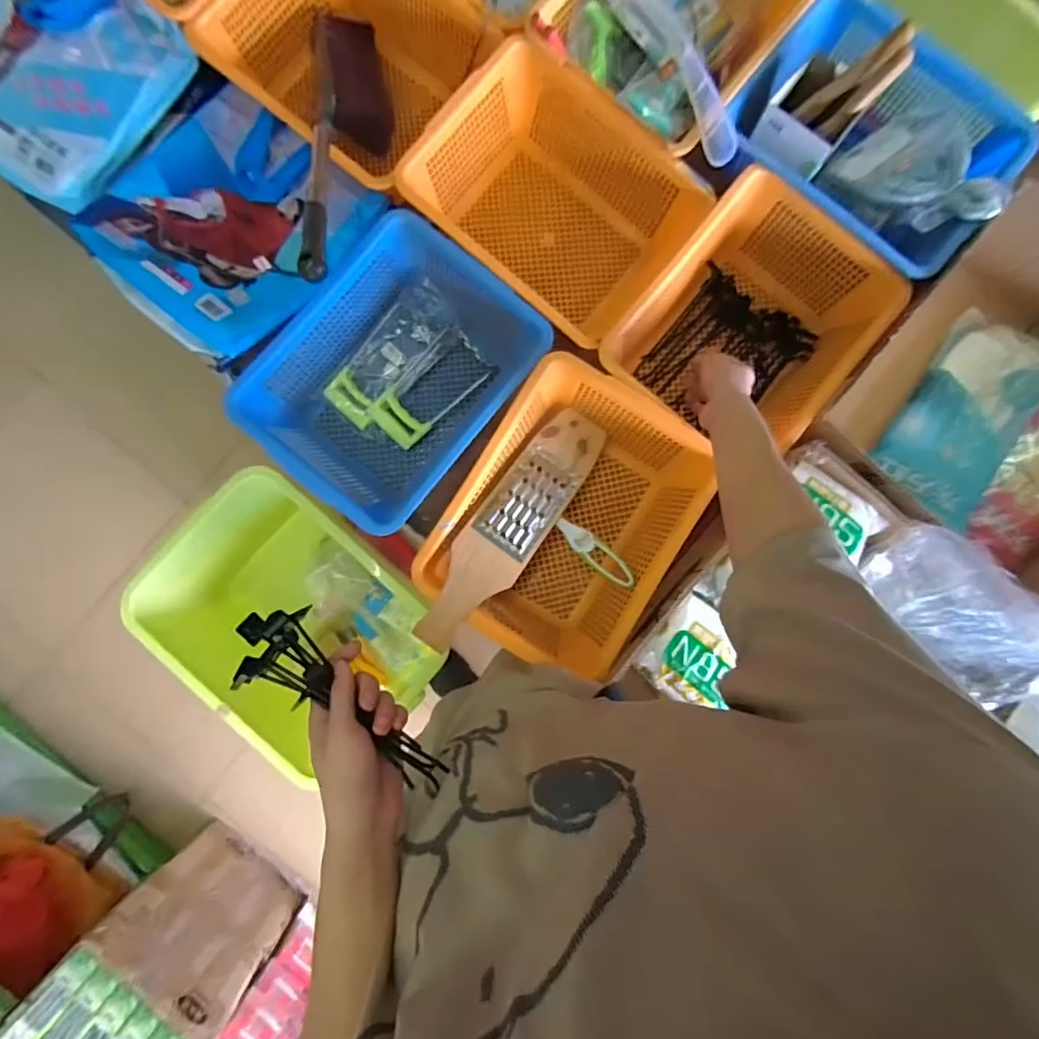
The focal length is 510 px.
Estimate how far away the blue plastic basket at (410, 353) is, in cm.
74.0
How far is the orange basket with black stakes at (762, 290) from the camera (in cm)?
75.6
